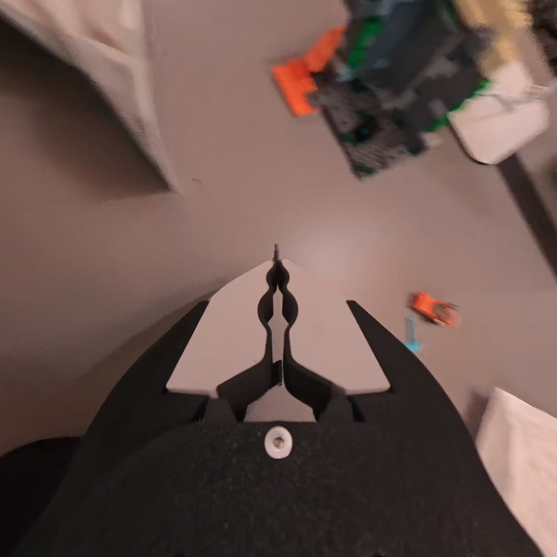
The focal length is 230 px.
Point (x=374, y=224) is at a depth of 0.23 meters.
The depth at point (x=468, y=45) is 0.17 meters.
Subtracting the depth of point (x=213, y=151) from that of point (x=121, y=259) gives -0.03 meters.
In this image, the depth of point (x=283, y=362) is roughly 0.08 meters.
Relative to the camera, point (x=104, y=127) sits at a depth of 0.18 meters.
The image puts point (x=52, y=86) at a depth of 0.17 meters.
